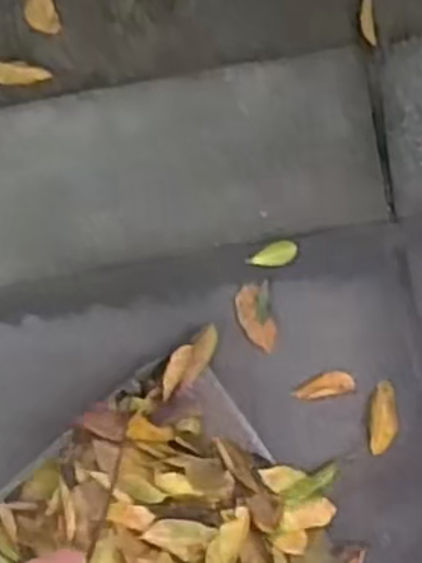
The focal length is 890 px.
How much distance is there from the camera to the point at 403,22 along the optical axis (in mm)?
1070

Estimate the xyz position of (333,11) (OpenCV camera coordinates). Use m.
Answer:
(0.146, -0.315, 1.079)

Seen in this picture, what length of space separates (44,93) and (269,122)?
270mm

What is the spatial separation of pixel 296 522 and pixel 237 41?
22.68 inches

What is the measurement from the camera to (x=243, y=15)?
3.640 ft

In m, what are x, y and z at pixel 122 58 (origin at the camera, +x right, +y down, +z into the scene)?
(-0.102, -0.262, 1.118)

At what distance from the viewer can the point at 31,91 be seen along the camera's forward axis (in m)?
1.133

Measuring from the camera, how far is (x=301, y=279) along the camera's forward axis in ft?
3.604

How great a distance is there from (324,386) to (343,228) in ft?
0.639

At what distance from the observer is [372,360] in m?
1.071

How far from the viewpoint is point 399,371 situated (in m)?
1.064

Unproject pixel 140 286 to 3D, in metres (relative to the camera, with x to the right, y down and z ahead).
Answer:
(-0.085, 0.008, 1.123)

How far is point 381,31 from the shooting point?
1068 millimetres

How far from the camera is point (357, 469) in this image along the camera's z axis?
3.422 feet

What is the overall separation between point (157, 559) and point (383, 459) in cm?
29.5

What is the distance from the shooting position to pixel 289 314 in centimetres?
109.4

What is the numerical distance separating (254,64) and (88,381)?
0.435 meters

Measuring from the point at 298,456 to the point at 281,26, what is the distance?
0.512 m
